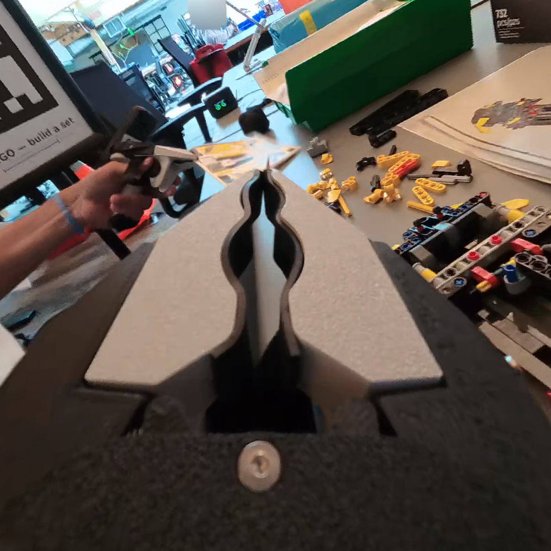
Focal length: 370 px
Which is farther away in this picture, the point at column 54, row 109 or the point at column 545, row 127? The point at column 54, row 109.
Along the viewing direction, how far away is the point at column 481, row 277? About 7.8 in.
I want to know how far the point at column 239, row 335 is from the camera. About 3.0 in.
Quick one: depth of the point at column 546, row 287? About 7.1 in.
What's the distance to the point at column 535, row 81 from the camera position? About 14.0 in.
From the camera, how far is the point at column 237, row 433? About 8.6 in.
Length of the straight line joining the point at column 237, row 433 and the point at column 481, row 277? About 6.0 in.
